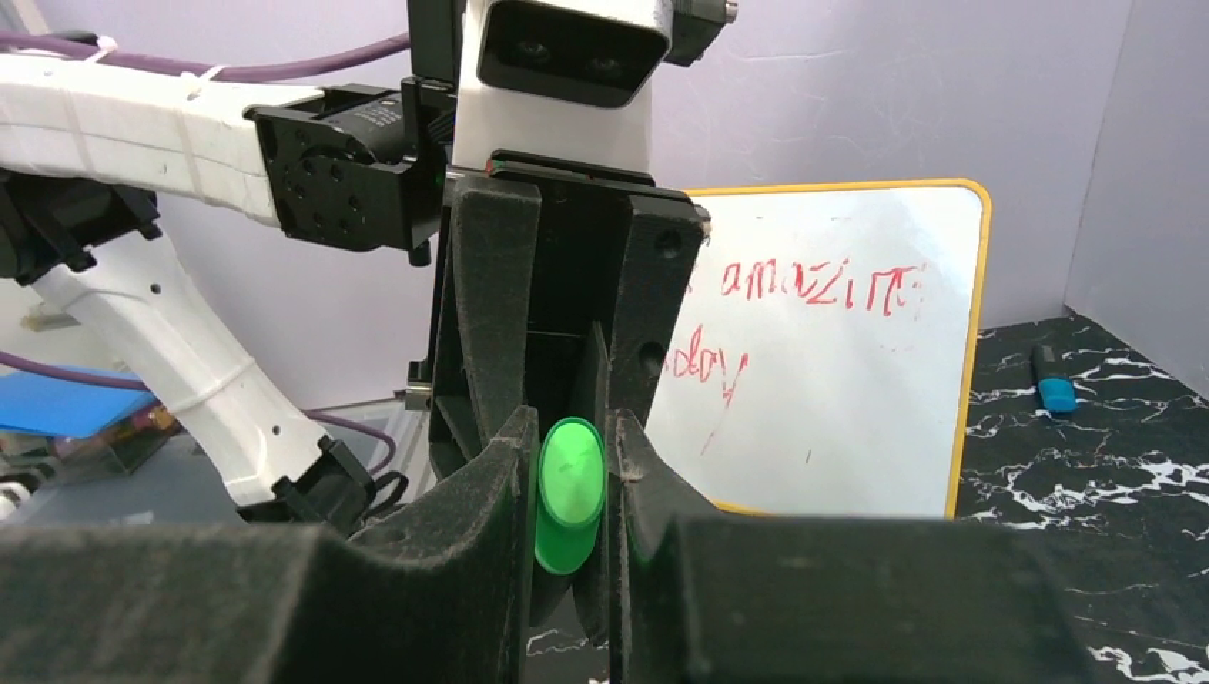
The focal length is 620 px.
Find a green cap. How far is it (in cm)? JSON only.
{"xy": [572, 449], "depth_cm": 13.4}
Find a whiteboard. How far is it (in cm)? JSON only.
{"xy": [807, 421], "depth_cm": 48.1}
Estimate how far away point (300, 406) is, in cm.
81.3
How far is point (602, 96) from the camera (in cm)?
17.3
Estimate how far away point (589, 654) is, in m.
0.441
